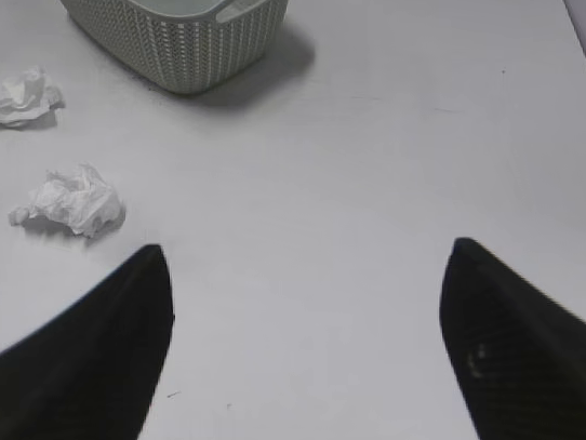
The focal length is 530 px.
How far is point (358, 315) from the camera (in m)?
0.341
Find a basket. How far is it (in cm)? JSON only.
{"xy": [173, 28], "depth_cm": 37.2}
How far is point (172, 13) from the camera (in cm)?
50.9
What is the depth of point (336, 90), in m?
0.467
